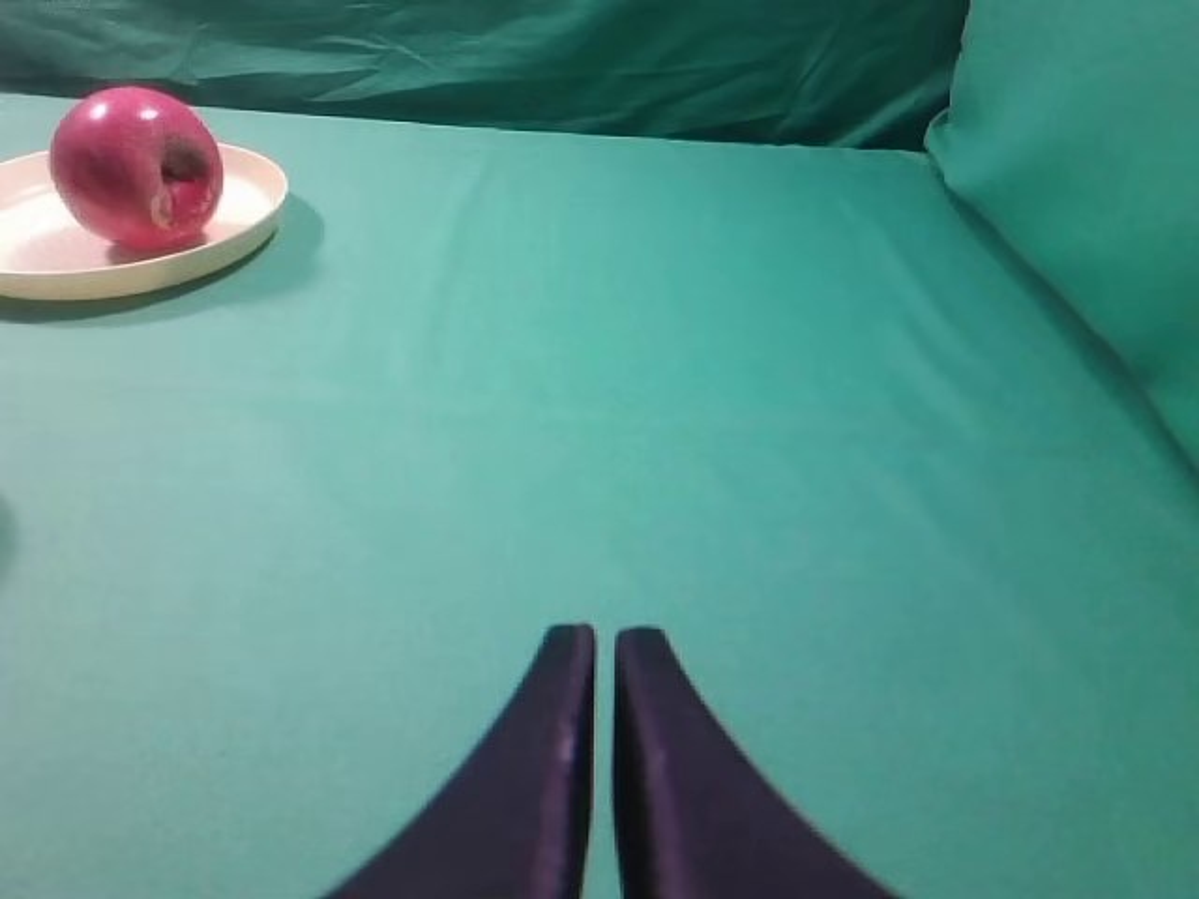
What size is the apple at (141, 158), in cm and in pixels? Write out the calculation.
Actual size ≈ 7.8 cm
Opposite edges: (102, 237), (172, 98)
Size in the image = √((172 − 102)² + (237 − 98)²) = 156 px
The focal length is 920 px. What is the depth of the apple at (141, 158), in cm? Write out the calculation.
Distance = focal length × actual size ÷ size in the image = 920 × 7.8 ÷ 156 = 46.0 cm
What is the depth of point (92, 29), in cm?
69.6
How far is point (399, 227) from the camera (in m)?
0.541
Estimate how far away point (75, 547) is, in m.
0.328
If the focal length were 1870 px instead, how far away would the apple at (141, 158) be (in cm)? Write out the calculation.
Distance = focal length × actual size ÷ size in the image = 1870 × 7.8 ÷ 156 = 93.5 cm
